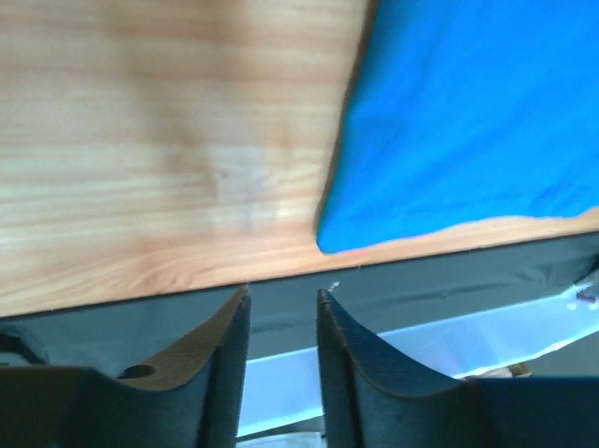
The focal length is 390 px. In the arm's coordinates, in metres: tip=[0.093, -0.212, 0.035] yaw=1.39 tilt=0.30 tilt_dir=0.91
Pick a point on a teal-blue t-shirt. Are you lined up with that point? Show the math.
Teal-blue t-shirt: pixel (469, 111)
Where the gripper would land: (262, 229)
Offset right in the picture ≈ 0.073 m
Offset up in the picture ≈ 0.050 m
Picture right, in the arm's axes = (cos(yaw), sin(yaw)) = (cos(1.39), sin(1.39)) = (0.180, 0.984)
Picture up, in the arm's axes = (-sin(yaw), cos(yaw)) = (-0.984, 0.180)
Move = offset right × picture right + offset up × picture up = 0.073 × (0.180, 0.984) + 0.050 × (-0.984, 0.180) = (-0.036, 0.081) m
New position = tip + move = (0.093, -0.212) + (-0.036, 0.081) = (0.057, -0.131) m
Distance to move = √((-0.036)² + 0.081²) = 0.089 m
Lined up (within 0.02 m)? 0.089 ≥ 0.02, so no
